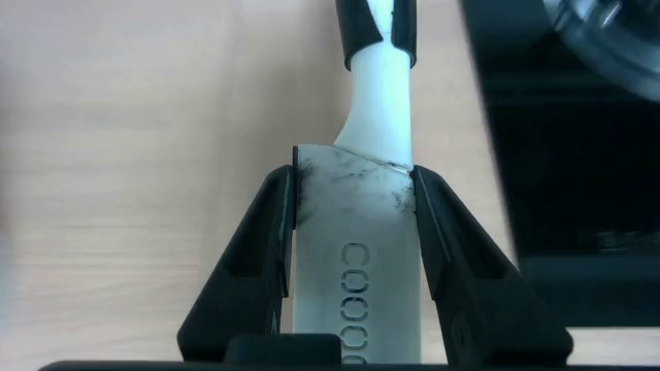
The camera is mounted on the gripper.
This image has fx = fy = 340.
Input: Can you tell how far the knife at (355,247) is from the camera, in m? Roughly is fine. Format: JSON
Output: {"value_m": 0.12}
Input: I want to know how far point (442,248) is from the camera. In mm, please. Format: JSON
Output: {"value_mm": 91}
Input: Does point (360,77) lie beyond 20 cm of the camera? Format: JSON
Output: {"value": false}
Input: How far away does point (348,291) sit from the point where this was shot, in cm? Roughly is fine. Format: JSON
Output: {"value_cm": 11}
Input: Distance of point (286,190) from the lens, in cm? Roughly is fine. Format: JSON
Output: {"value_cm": 11}
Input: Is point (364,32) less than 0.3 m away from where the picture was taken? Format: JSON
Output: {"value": true}
